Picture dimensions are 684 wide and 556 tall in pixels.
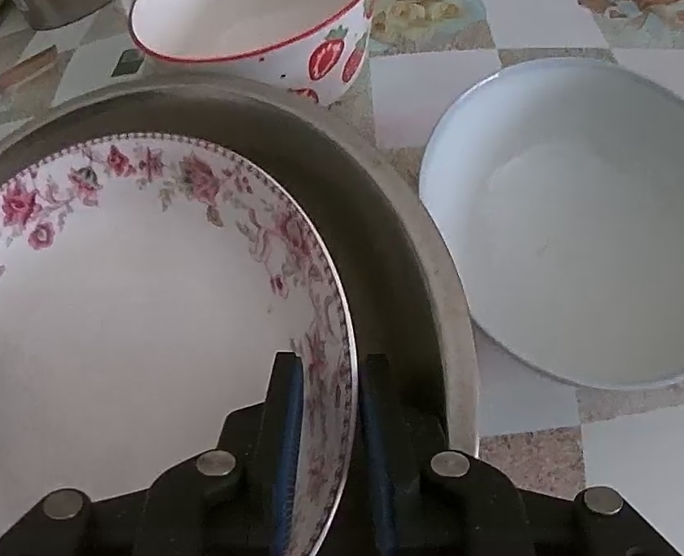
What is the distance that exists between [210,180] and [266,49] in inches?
2.05

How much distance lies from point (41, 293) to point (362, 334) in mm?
130

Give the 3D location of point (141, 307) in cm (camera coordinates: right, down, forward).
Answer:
(-6.9, 1.1, 16.5)

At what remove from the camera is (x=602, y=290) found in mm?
155

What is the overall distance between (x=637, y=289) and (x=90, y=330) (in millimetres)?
193

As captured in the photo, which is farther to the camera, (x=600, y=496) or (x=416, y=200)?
(x=416, y=200)

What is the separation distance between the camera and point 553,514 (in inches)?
2.88

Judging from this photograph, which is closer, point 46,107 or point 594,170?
point 594,170

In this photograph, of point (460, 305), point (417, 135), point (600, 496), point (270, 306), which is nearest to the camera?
point (600, 496)

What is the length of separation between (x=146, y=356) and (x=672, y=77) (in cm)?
28.0

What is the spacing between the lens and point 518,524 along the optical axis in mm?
65

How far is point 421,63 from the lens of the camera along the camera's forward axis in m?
0.232

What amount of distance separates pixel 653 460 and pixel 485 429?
6.6cm

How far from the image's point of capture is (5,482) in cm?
14.2

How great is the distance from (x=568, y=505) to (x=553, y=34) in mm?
241

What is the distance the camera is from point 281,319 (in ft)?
0.486

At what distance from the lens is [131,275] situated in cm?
16.9

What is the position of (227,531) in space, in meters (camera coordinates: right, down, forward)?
(-0.017, 0.039, 0.069)

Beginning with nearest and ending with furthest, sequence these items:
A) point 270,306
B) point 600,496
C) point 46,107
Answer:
point 600,496 < point 270,306 < point 46,107

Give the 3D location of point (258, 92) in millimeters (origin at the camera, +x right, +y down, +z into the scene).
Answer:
(-28, -63, 161)

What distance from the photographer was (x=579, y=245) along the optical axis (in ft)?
0.532

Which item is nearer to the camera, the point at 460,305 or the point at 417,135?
the point at 460,305

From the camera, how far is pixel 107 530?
67 millimetres
